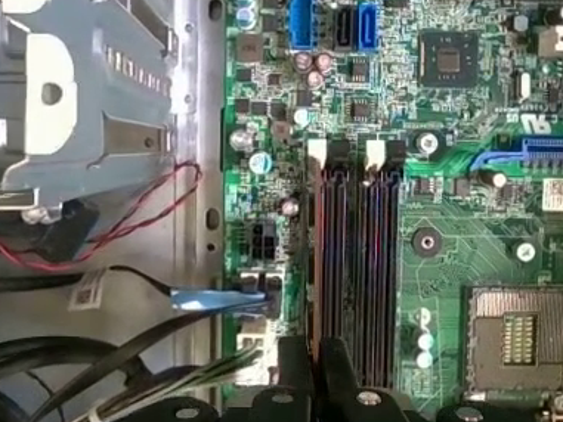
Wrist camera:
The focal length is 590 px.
Assess if point [284, 242] is at a larger distance from the camera than point [127, 118].
a. Yes b. No
a
Has point [396, 254] got more than 40 cm of space between it and the camera?
a. Yes b. No
b
Give an estimate of the distance between point [127, 118] and point [61, 213].
a. 2.7 cm b. 5.5 cm c. 1.3 cm d. 11.2 cm
b
Where along the depth axis is point [361, 22], counting from the camera?
a. 21.3 cm b. 65.2 cm c. 114.0 cm d. 37.3 cm
a
how far away is point [61, 213] from the camera in this shot
a. 27.9 cm b. 42.1 cm c. 18.6 cm d. 63.4 cm
c
Guess how far point [352, 257] is from the lens.
a. 47.2 cm b. 22.5 cm
b
Find the distance between point [200, 402] and the camera.
a. 11.0 cm b. 21.3 cm c. 5.7 cm
a
